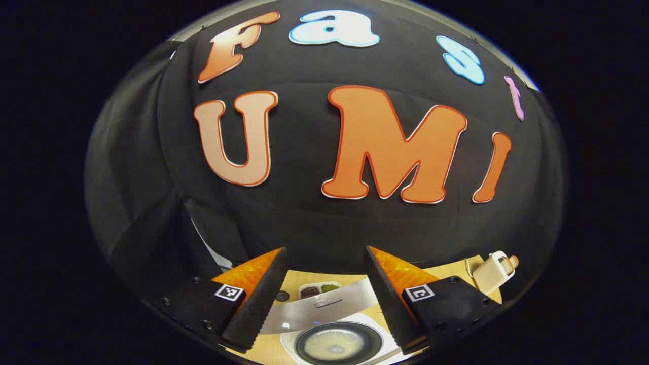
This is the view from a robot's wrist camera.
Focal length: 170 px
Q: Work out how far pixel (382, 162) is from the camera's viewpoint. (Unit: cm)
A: I'd say 35.6 centimetres.
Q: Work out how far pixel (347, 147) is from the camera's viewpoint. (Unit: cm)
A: I'd say 35.0 centimetres.
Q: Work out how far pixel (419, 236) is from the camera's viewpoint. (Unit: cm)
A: I'd say 46.7 centimetres.
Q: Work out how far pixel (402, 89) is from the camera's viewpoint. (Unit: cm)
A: I'd say 27.4 centimetres.
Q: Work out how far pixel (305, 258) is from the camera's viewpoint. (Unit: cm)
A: I'd say 58.7 centimetres.
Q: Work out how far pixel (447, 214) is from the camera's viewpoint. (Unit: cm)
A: I'd say 41.8 centimetres.
